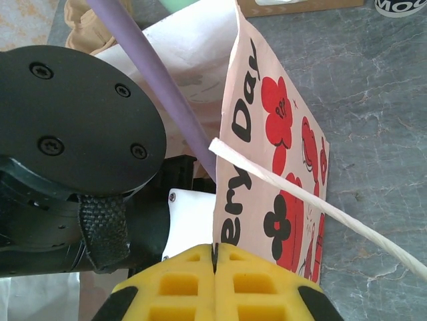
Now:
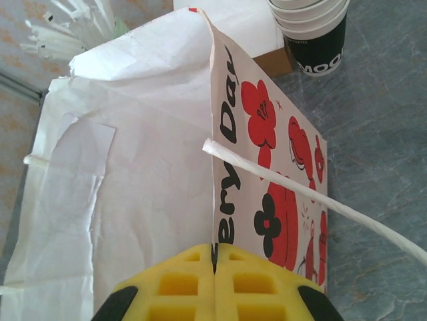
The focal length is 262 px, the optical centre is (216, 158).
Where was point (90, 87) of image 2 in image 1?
out of view
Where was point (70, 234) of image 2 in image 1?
hidden
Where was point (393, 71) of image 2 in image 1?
out of view
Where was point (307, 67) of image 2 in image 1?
[385, 3]
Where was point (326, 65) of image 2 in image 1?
[410, 4]
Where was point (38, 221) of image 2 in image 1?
hidden
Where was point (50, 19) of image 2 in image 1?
out of view
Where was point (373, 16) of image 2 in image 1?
out of view
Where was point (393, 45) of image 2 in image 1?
out of view
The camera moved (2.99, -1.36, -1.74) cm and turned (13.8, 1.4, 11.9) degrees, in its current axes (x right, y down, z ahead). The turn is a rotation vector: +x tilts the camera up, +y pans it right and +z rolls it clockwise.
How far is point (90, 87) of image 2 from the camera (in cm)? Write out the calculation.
In image 1: out of view, so can't triangulate
Depth ≈ 17.3 cm
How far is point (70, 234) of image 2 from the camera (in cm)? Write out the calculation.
In image 1: hidden, so can't triangulate
Depth ≈ 18.2 cm
